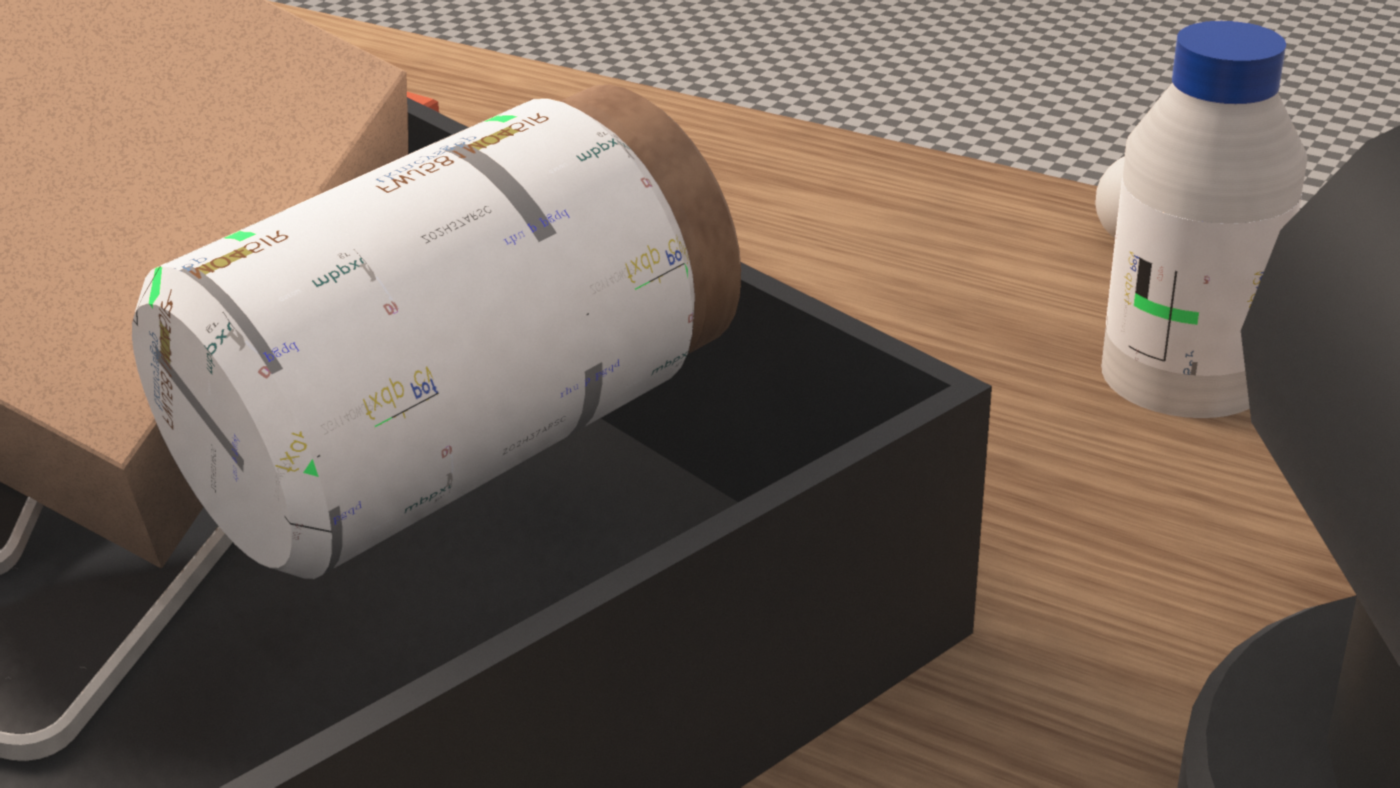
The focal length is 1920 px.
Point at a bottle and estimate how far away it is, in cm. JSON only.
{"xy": [1200, 222], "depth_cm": 54.5}
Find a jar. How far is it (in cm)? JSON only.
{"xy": [434, 322], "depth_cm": 40.5}
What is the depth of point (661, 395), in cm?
54.9
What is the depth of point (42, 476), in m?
0.482
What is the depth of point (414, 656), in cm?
48.5
